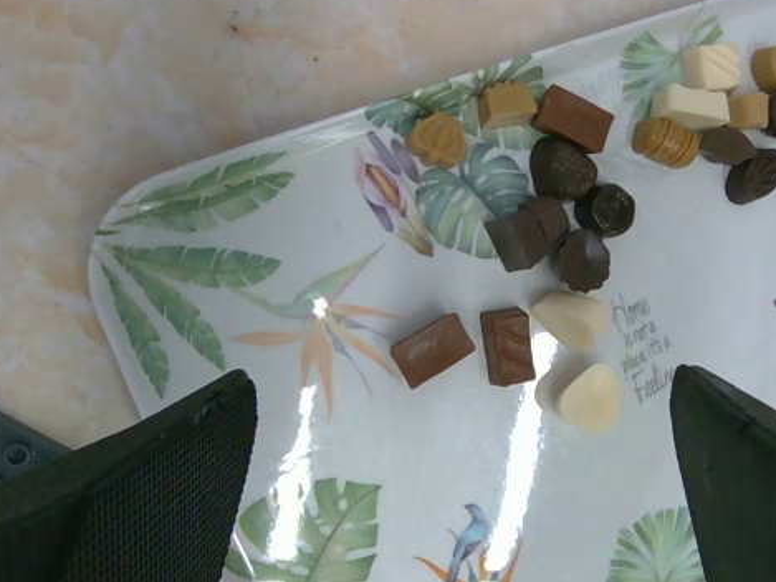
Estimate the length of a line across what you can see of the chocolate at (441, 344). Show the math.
Real size ≈ 3.4 cm
Endpoints: (400, 369), (464, 331)
Size in the image = sqrt((464 - 400)^2 + (369 - 331)^2) = 74 px
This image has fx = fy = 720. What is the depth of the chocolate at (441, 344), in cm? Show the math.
Depth = focal length * real size / size in the image = 720 * 3.4 / 74 = 33.1 cm
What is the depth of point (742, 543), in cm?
11.1
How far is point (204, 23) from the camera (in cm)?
31.2
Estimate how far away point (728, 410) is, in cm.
11.7
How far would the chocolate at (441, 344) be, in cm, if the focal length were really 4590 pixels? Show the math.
Depth = focal length * real size / size in the image = 4590 * 3.4 / 74 = 210.9 cm
